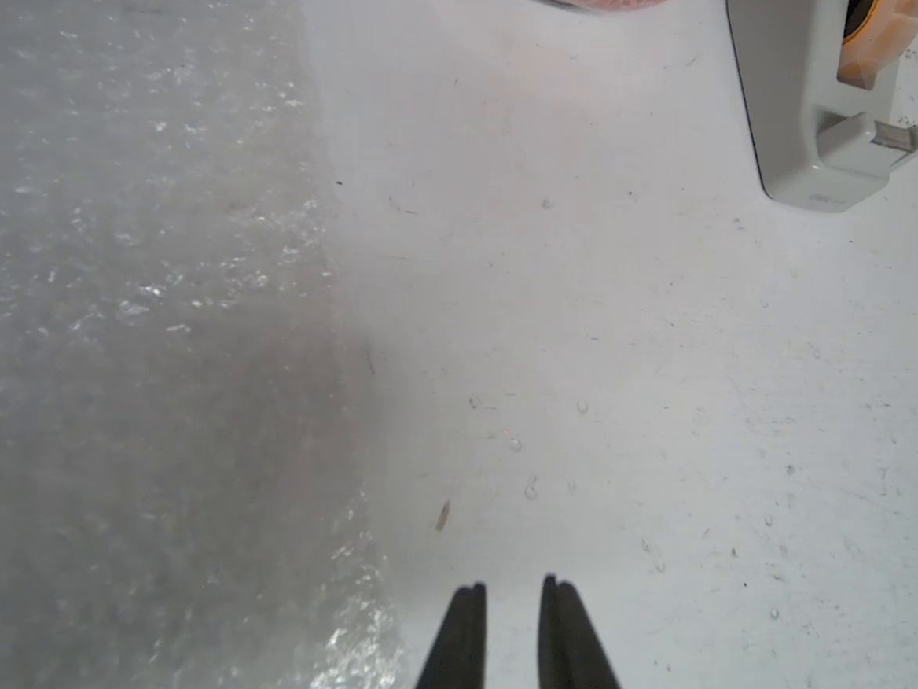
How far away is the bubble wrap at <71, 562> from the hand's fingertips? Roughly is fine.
About 4 inches.
